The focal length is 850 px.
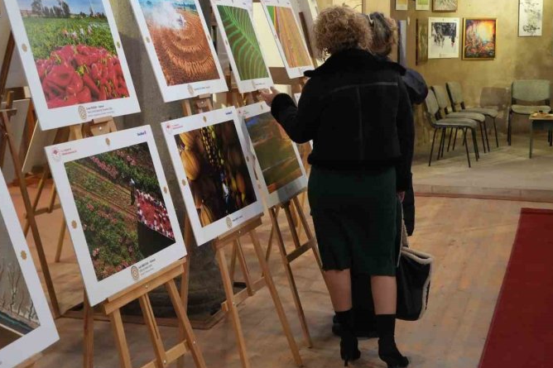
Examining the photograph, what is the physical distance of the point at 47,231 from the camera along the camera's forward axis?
245 inches

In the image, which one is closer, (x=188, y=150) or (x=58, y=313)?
(x=188, y=150)

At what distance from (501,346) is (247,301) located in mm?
1364

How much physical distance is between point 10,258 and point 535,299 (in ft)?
10.3

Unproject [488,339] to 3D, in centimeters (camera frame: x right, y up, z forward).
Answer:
(98, -72, 395)

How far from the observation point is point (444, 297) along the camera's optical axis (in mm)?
4596

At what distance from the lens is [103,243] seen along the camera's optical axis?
2.64m

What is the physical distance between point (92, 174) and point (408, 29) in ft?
26.0

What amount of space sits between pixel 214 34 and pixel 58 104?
3917 mm

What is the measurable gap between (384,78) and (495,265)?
7.34 feet

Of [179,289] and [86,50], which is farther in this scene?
[179,289]

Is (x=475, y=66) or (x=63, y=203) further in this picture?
(x=475, y=66)

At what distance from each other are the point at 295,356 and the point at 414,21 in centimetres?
731

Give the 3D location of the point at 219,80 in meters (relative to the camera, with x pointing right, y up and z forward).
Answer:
(-0.24, 0.44, 3.64)

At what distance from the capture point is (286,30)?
482 centimetres

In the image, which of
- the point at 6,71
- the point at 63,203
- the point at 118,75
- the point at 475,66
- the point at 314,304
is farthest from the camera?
the point at 475,66

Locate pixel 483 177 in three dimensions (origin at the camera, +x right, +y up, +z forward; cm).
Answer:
(198, 6, 806)

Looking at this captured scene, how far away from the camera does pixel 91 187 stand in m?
2.64

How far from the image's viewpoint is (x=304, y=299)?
4571 mm

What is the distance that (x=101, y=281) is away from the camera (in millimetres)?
2584

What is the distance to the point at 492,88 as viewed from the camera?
11232 millimetres

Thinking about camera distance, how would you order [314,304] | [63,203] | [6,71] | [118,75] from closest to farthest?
[63,203], [118,75], [6,71], [314,304]

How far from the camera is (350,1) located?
8990mm
